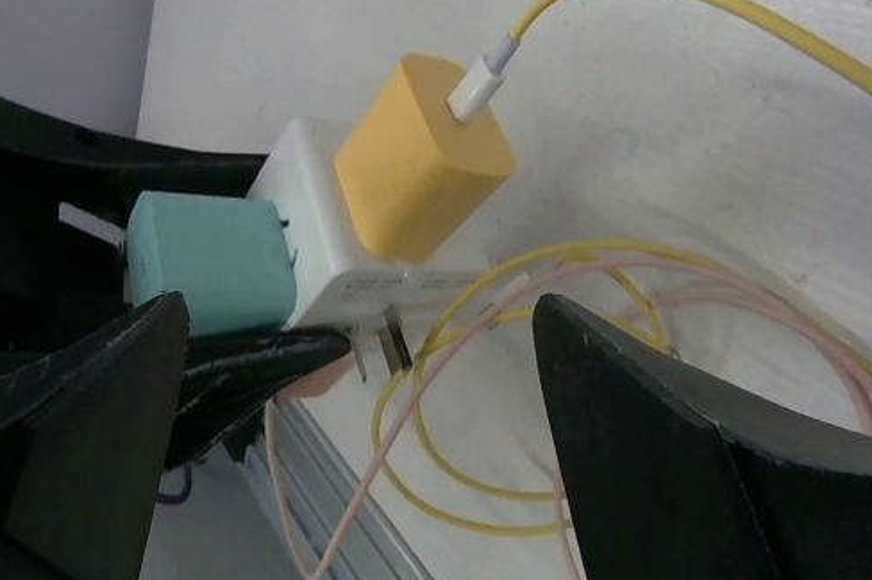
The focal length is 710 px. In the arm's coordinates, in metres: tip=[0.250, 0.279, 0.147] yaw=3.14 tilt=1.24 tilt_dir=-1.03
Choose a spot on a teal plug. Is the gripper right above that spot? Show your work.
Teal plug: at (215, 250)
Spot straight below the gripper: (708, 299)
Gap right in the image ≈ -0.068 m
Gap up in the image ≈ 0.015 m
Image right, in the arm's axes = (cos(yaw), sin(yaw)) = (cos(3.14), sin(3.14)) = (-1.000, 0.002)
Image up, in the arm's axes = (-sin(yaw), cos(yaw)) = (-0.002, -1.000)
Move = gap right × image right + gap up × image up = -0.068 × (-1.000, 0.002) + 0.015 × (-0.002, -1.000) = (0.068, -0.015) m
New position = tip + move = (0.250, 0.279) + (0.068, -0.015) = (0.318, 0.264) m
Length of the move = √(0.068² + (-0.015)²) = 0.070 m
Lined up (within 0.02 m)? 0.070 ≥ 0.02, so no
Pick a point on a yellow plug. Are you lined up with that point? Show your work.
Yellow plug: at (417, 170)
Spot straight below the gripper: (708, 299)
Gap right in the image ≈ -0.014 m
Gap up in the image ≈ 0.034 m
Image right, in the arm's axes = (cos(yaw), sin(yaw)) = (cos(3.14), sin(3.14)) = (-1.000, 0.002)
Image up, in the arm's axes = (-sin(yaw), cos(yaw)) = (-0.002, -1.000)
Move = gap right × image right + gap up × image up = -0.014 × (-1.000, 0.002) + 0.034 × (-0.002, -1.000) = (0.014, -0.034) m
New position = tip + move = (0.250, 0.279) + (0.014, -0.034) = (0.264, 0.245) m
Length of the move = √(0.014² + (-0.034)²) = 0.037 m
Lined up (within 0.02 m)? 0.037 ≥ 0.02, so no
